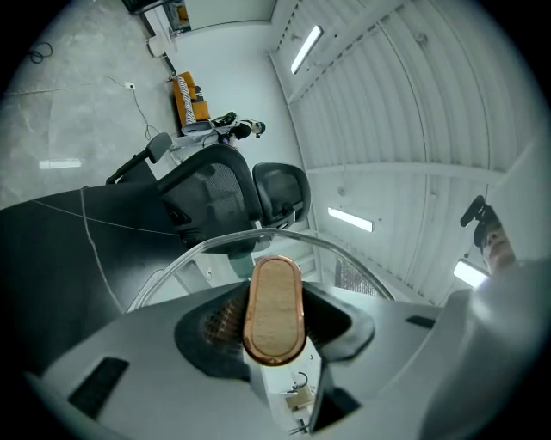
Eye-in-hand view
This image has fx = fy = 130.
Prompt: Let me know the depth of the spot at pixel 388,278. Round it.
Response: 181 centimetres

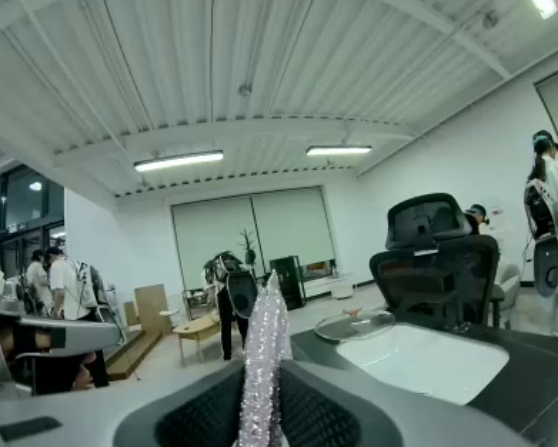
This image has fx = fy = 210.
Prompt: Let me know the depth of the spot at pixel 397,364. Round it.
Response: 44 centimetres

